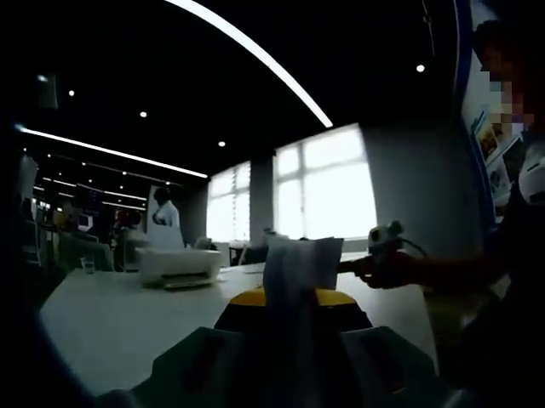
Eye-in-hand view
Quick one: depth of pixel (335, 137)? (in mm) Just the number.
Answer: 2826
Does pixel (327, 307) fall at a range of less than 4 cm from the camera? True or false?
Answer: false
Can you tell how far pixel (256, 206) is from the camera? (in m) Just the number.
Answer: 3.476
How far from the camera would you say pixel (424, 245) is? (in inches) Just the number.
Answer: 71.9
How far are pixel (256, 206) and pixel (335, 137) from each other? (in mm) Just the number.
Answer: 1954
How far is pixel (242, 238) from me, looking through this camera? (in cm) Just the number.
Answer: 364.5
